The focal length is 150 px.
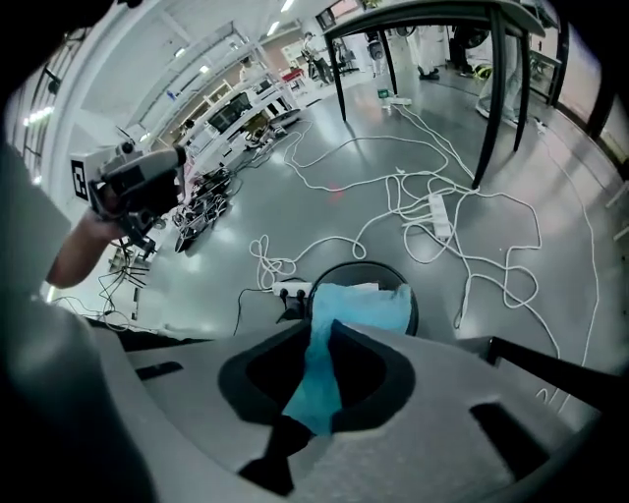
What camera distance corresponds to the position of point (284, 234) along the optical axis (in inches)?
32.57

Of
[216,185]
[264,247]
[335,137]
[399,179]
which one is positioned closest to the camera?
[399,179]

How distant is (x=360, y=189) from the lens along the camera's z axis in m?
0.73

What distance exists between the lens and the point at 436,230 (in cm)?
48.1

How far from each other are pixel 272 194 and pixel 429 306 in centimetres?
111.9

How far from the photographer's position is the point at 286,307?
64.1 centimetres

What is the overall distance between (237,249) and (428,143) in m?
1.40

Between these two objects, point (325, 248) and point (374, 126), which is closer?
point (325, 248)

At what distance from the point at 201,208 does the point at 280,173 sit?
1.03 m

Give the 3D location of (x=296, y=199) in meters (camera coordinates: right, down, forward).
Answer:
(-0.118, -0.290, 0.899)

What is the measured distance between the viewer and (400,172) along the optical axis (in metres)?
0.66

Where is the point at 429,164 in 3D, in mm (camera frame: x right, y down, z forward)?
(596, -425, 598)

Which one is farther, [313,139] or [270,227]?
[313,139]

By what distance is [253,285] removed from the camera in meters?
0.78

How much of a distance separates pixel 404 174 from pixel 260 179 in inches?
44.66

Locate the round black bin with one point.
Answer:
(413, 307)

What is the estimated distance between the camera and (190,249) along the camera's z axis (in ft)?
4.51

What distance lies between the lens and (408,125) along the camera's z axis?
762 mm
